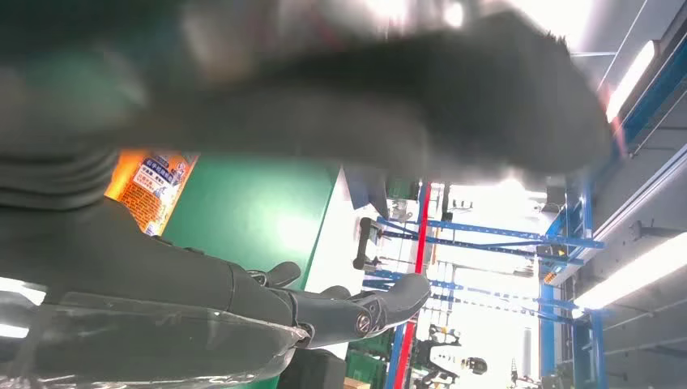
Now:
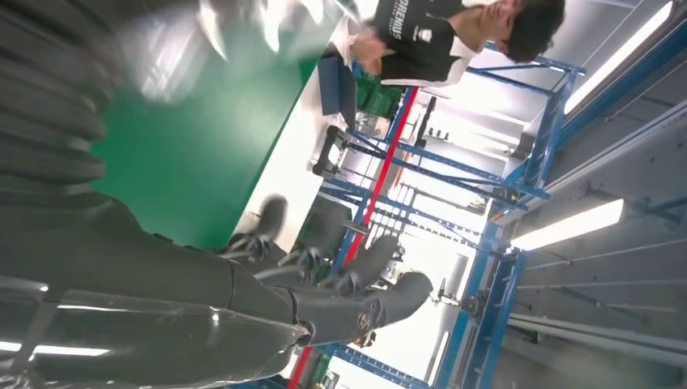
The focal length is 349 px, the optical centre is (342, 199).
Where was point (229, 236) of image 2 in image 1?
hidden
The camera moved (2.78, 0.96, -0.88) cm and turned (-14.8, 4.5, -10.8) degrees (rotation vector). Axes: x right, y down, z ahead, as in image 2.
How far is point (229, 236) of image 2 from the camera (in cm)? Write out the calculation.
Match in image 1: hidden, so can't triangulate
Depth by eye ≈ 67.5 cm
